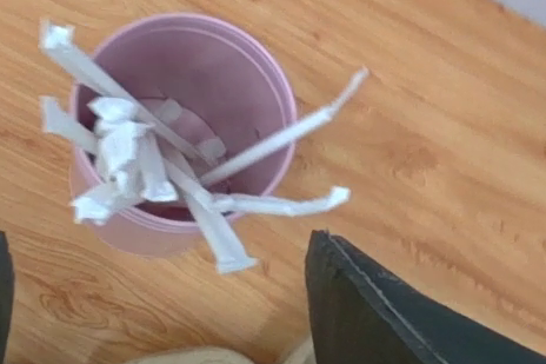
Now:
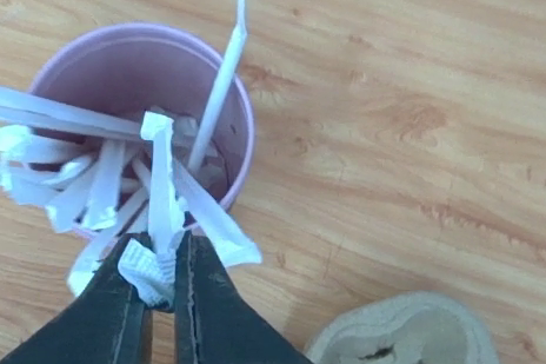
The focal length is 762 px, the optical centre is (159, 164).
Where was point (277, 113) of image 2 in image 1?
hidden
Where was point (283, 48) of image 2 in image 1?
[298, 67]
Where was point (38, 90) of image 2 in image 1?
[97, 62]
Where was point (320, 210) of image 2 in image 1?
[309, 226]
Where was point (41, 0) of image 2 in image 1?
out of view
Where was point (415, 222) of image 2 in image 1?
[394, 253]
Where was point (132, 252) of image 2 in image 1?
moved
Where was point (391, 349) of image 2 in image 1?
out of view
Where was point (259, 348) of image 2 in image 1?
on the gripper
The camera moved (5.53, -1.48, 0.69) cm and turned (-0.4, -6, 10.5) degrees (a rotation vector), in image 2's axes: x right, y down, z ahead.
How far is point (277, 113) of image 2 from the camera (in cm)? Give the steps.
Same point in image 1: hidden, so can't triangulate
Estimated depth ≈ 50.5 cm
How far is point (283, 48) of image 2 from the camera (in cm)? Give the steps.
Same point in image 1: (298, 67)
Lens distortion: small
With the camera's turn undone = (298, 67) rotated by (0.4, 6, -10.5) degrees = (361, 28)
Disparity in x = 361 - 283 = 78 px
Pixels from centre = 361 - 159 = 202 px
Depth = (focal length * move right - pixels from centre * move ahead) / disparity = (762 * 5.53 - 202 * 0.69) / 78 = (4213.86 - 139.38) / 78 = 4074.48 / 78 = 52.2 cm
